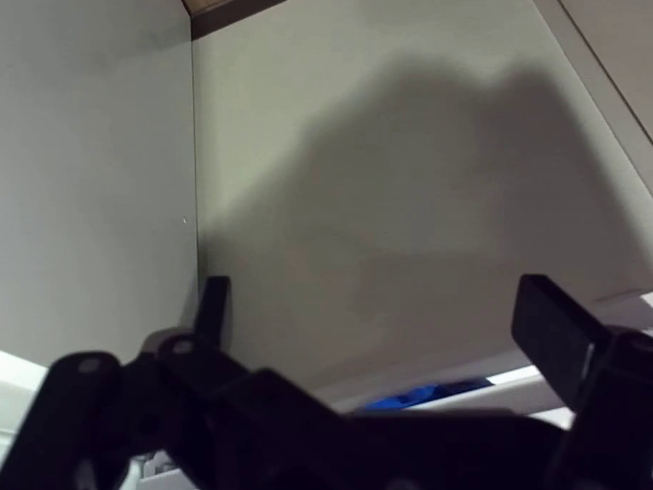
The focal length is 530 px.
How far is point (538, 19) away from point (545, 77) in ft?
0.52

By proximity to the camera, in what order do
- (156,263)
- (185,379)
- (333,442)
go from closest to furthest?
1. (333,442)
2. (185,379)
3. (156,263)

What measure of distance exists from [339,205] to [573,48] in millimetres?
546

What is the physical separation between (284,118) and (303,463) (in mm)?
1154

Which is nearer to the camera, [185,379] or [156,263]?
[185,379]

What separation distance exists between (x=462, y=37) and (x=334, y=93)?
29.5 centimetres

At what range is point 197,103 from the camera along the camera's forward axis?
50.33 inches

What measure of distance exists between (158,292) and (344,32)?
2.595 feet

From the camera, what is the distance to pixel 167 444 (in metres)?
0.11

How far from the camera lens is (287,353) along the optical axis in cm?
93.8

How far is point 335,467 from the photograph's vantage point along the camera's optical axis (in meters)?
0.07

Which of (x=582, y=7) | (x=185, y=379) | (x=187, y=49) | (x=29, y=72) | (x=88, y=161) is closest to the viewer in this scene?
(x=185, y=379)

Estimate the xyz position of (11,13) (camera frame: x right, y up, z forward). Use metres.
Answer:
(-0.397, 0.293, 0.631)

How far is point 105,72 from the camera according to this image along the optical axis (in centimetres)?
84.4

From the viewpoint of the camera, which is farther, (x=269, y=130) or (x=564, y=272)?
(x=269, y=130)

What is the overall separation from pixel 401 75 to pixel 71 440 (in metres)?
1.16

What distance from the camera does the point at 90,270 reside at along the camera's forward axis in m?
0.66

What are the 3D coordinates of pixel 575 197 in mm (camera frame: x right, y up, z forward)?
(419, 80, 938)

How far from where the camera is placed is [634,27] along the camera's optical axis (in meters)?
1.06

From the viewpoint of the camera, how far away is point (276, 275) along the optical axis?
39.71 inches

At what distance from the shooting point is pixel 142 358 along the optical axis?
11.8 centimetres

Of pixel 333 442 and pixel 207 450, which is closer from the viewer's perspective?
pixel 333 442

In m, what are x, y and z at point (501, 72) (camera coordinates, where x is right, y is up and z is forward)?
(0.347, 0.344, 1.091)
